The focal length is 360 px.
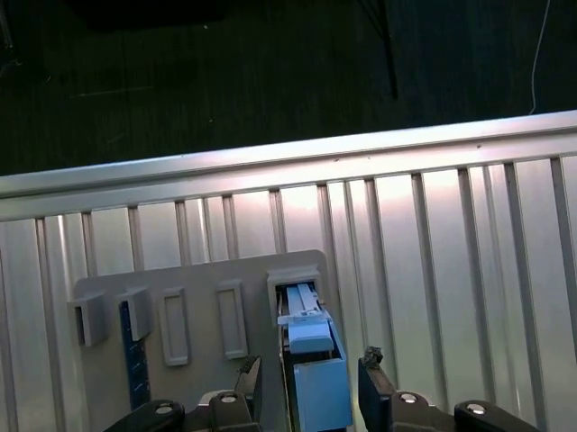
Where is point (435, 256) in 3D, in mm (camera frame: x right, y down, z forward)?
(124, 29, 298)

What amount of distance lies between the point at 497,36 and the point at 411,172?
1.18m

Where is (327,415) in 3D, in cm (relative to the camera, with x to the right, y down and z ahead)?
(1.6, 7.5, 13.7)

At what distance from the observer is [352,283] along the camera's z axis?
0.30 metres

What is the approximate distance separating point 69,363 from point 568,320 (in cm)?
41.6

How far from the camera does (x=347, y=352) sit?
294 mm

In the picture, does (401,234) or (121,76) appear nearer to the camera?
(401,234)

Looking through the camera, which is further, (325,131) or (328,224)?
(325,131)

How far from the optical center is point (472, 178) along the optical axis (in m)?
0.30

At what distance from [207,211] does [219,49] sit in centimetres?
99.2

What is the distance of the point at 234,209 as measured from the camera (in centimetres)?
29.7

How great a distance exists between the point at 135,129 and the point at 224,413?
1.16m

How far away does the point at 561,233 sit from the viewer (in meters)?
0.30

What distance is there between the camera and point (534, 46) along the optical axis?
1.16 metres

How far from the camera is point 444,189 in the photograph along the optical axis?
0.30 m

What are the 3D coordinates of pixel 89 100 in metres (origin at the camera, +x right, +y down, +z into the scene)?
(-0.622, -0.381, 1.114)

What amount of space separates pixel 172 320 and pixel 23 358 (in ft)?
0.44

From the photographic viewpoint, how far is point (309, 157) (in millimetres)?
298

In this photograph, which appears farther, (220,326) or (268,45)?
(268,45)

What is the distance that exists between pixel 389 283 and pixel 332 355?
167mm

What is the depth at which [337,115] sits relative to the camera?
1119 mm
